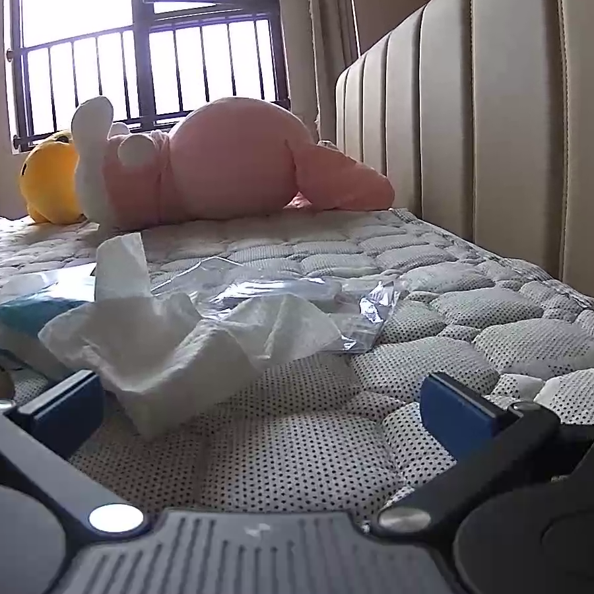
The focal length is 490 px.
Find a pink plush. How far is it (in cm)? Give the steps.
Pixel: (239, 156)
Endpoints: (78, 163), (360, 163)
Apparent size = 360 − 78 = 282 px
True size ≈ 46.4 cm
Distance from the camera = focal length × true size ÷ apparent size = 490 × 46.4 ÷ 282 = 80.6 cm
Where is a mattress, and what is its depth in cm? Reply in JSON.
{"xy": [327, 431], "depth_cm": 18.6}
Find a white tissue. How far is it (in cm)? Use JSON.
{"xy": [169, 362], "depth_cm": 20.4}
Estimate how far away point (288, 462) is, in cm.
16.8
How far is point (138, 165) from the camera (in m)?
0.717
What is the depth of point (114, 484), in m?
0.161
